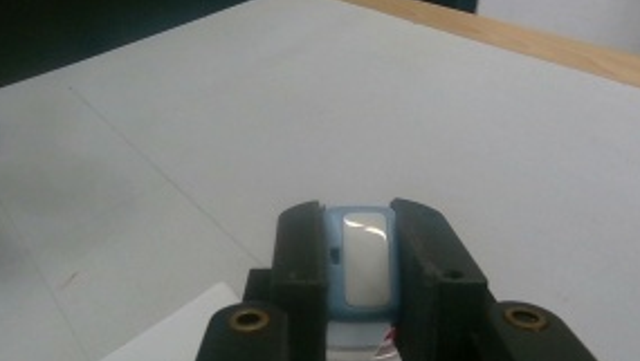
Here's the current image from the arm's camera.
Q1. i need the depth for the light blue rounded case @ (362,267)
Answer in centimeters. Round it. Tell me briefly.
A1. Depth: 9 cm.

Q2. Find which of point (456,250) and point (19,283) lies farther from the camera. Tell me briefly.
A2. Point (19,283), by depth.

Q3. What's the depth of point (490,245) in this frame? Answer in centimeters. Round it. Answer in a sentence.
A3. It's roughly 25 cm from the lens.

